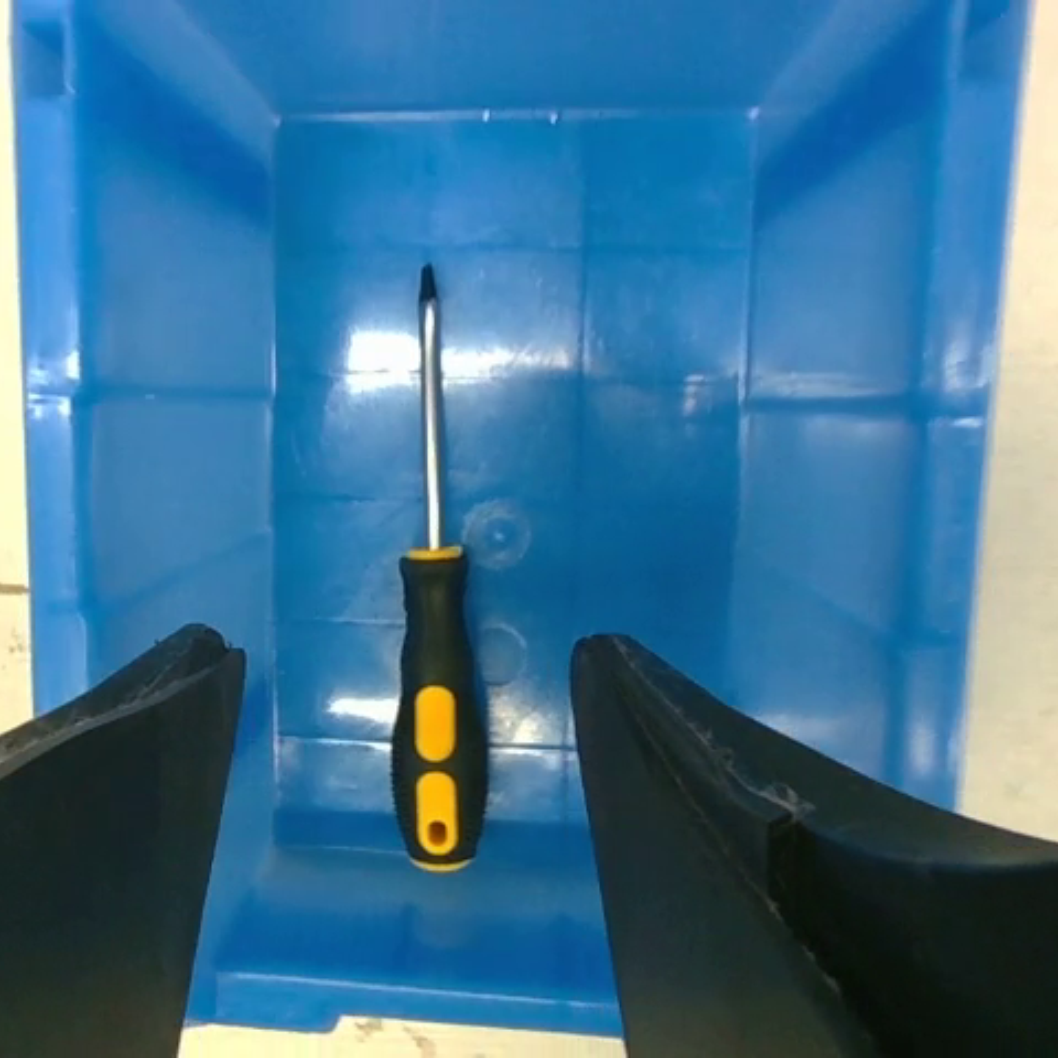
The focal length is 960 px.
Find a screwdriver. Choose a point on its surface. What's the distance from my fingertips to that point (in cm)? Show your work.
Where the fingertips would meet: at (400, 645), depth ≈ 14.9 cm
Screwdriver: at (437, 750), depth ≈ 24.5 cm
Forward = object depth - fingertip depth = 24.5 - 14.9 = 9.6 cm
Right of the fingertips ≈ 0.7 cm
Down from the fingertips ≈ 3.9 cm
Total distance = √(forward² + right² + down²) = √(9.6² + 0.7² + 3.9²) = 10.4 cm
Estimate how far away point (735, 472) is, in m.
0.252
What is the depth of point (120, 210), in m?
0.167
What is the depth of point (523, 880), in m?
0.260
